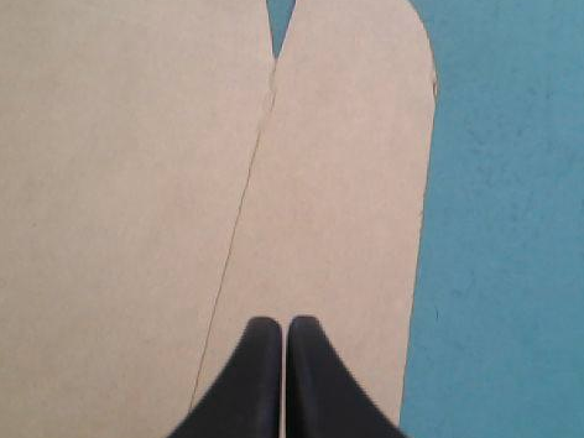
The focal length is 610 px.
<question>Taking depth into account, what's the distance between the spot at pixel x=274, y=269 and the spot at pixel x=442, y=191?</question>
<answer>About 4.2 inches.</answer>
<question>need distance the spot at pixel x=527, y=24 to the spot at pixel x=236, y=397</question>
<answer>15.2 inches or so.</answer>
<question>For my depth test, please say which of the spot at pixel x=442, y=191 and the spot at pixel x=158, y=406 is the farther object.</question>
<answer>It would be the spot at pixel x=442, y=191.</answer>
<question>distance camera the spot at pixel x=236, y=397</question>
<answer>About 3.5 inches.</answer>
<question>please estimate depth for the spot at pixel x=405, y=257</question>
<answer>It's 13.1 inches away.</answer>
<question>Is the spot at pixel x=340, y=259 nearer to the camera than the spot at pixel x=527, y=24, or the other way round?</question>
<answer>The spot at pixel x=340, y=259 is closest.</answer>
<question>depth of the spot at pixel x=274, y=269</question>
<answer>Approximately 12.7 inches.</answer>
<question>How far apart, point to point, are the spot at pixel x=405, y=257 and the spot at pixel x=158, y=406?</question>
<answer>Somewhere around 5.8 inches.</answer>
